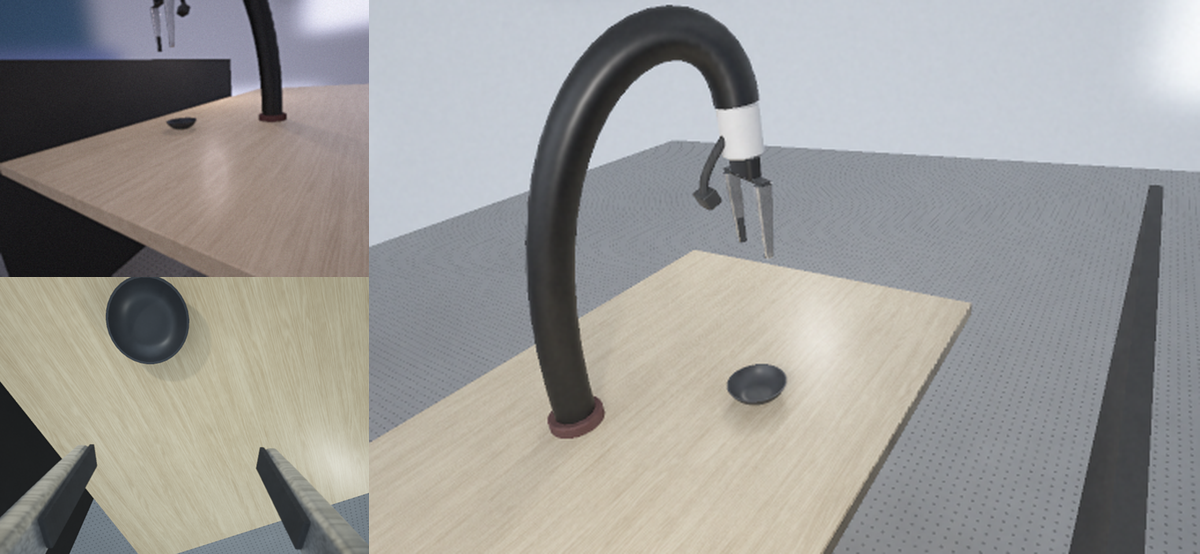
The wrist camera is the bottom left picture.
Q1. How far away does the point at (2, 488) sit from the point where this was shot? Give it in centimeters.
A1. 56.0 cm.

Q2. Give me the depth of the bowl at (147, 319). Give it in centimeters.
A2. 31.1 cm.

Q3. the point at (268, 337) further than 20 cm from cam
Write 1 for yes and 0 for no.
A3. 1

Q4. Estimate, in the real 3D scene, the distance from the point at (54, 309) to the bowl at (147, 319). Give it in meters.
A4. 0.123 m.

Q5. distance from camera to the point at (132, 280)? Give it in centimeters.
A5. 27.3 cm.

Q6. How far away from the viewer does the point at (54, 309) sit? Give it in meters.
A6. 0.307 m.

